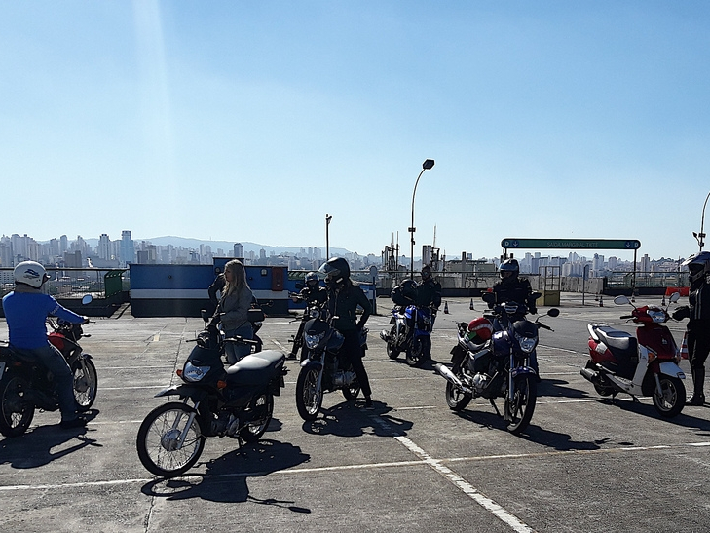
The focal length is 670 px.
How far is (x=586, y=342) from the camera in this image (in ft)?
54.9

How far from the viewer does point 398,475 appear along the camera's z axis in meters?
5.54

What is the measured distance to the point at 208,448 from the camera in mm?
6463

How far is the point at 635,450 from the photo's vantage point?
20.8ft

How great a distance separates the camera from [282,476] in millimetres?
5553

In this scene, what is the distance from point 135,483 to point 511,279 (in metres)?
5.98

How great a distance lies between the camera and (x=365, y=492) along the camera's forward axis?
511 cm

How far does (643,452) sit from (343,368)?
3.64 meters

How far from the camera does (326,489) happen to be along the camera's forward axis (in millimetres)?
5190

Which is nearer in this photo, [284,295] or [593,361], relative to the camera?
[593,361]

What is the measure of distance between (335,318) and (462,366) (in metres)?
1.71

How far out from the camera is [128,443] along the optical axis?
21.9ft

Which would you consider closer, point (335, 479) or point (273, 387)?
point (335, 479)

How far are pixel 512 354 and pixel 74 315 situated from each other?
5018 mm

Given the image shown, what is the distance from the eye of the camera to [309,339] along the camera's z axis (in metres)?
7.72

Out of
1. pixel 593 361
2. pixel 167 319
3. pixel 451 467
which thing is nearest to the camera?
pixel 451 467

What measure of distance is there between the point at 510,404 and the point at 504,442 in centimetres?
67

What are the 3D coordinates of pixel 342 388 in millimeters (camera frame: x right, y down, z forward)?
(-158, 1524, 8385)

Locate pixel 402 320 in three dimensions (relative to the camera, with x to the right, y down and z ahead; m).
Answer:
(0.92, 1.03, 12.91)

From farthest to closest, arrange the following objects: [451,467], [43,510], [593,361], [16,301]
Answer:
[593,361] → [16,301] → [451,467] → [43,510]

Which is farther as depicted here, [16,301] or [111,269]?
[111,269]

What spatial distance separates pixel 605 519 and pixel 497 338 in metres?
2.99

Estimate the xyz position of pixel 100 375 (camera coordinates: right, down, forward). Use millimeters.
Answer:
(-4155, 1784, 10993)
